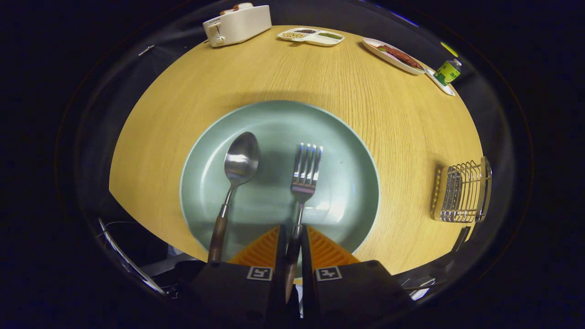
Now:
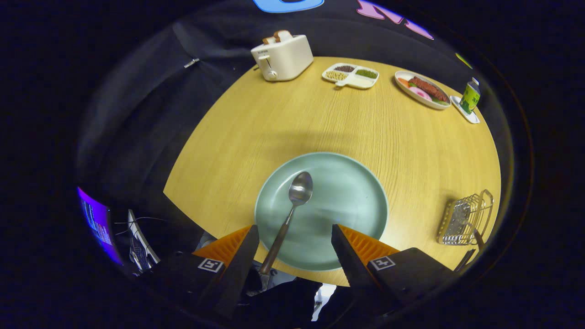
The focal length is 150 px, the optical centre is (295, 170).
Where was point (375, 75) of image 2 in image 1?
[340, 37]
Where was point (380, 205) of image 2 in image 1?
[363, 172]
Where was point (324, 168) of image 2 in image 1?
[275, 124]
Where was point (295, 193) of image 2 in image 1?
[234, 167]
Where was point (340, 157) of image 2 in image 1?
[296, 106]
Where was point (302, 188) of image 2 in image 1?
[244, 158]
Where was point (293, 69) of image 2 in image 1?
[245, 32]
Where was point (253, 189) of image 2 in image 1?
[183, 167]
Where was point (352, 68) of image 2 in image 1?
[313, 31]
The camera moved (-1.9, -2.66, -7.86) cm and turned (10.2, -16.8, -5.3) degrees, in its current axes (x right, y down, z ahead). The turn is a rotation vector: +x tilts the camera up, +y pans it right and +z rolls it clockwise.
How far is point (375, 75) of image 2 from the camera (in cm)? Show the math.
Same point in image 1: (340, 37)
Lens distortion: too large to triangulate
Estimated depth ≈ 33.0 cm
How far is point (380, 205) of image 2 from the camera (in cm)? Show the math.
Same point in image 1: (363, 172)
Lens distortion: too large to triangulate
Estimated depth ≈ 19.5 cm
